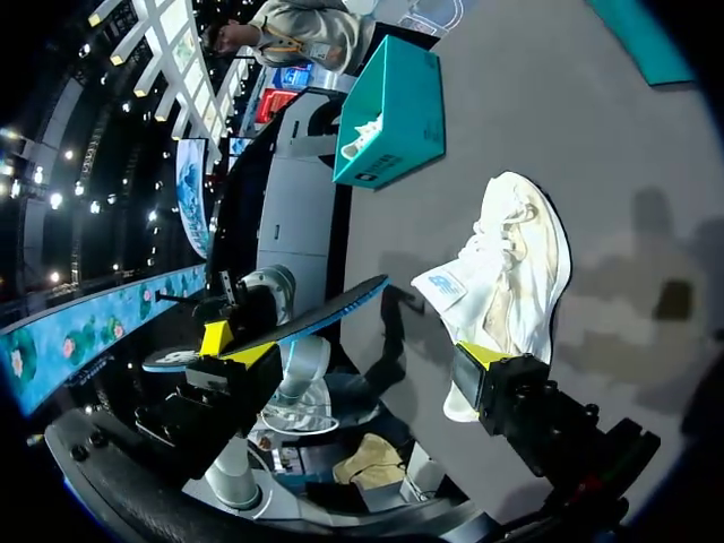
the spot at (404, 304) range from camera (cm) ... 54.5
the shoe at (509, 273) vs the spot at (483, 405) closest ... spot at (483, 405)
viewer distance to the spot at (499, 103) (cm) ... 27.9
